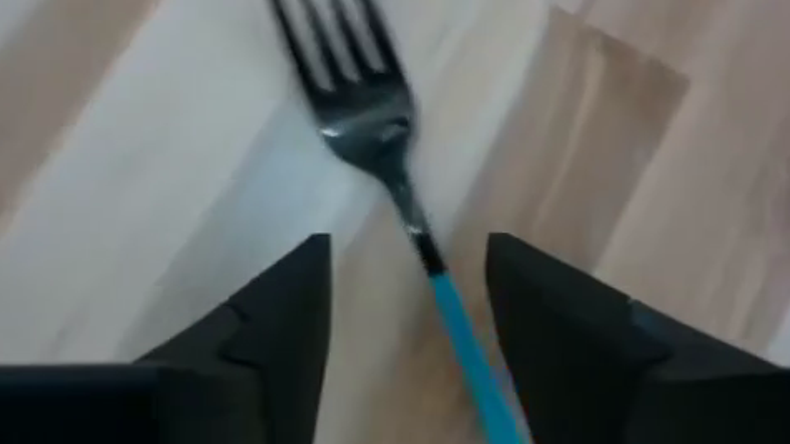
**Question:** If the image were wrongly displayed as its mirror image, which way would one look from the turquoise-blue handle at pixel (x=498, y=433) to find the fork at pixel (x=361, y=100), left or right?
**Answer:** Right.

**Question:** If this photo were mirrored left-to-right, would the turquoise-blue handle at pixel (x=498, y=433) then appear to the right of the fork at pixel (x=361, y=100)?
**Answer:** No.

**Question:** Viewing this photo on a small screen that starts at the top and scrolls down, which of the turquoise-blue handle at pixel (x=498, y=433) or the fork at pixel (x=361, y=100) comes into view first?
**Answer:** The fork.

